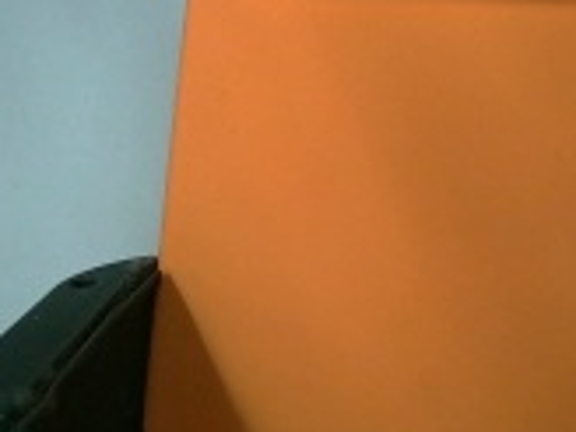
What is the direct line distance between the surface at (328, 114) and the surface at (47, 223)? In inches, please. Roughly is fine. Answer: 3 in
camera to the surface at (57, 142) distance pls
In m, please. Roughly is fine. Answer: 0.15 m
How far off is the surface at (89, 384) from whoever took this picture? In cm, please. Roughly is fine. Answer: 7 cm
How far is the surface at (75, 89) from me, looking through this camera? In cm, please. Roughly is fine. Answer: 15 cm
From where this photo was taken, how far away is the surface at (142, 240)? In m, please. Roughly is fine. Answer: 0.14 m
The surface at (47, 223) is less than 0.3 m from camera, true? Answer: yes
